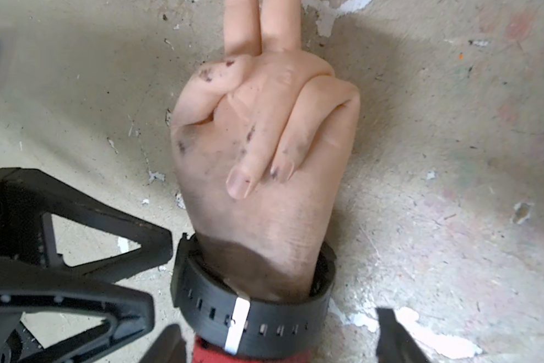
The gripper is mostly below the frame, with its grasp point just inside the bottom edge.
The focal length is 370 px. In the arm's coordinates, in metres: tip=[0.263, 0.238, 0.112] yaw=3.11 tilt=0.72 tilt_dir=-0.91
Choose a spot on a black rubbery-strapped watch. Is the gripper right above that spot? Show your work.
Black rubbery-strapped watch: pixel (261, 330)
Where the gripper would land: (384, 256)
Gap right in the picture ≈ -0.032 m
Gap up in the picture ≈ -0.018 m
Picture right, in the arm's axes = (cos(yaw), sin(yaw)) = (cos(3.11), sin(3.11)) = (-1.000, 0.032)
Picture up, in the arm's axes = (-sin(yaw), cos(yaw)) = (-0.032, -1.000)
Move = gap right * picture right + gap up * picture up = -0.032 * (-1.000, 0.032) + (-0.018) * (-0.032, -1.000) = (0.033, 0.017) m
Goal = tip + move = (0.263, 0.238) + (0.033, 0.017) = (0.296, 0.255) m
Distance to move = sqrt(0.033^2 + 0.017^2) = 0.037 m
Lined up (within 0.02 m)? 0.037 >= 0.02, so no
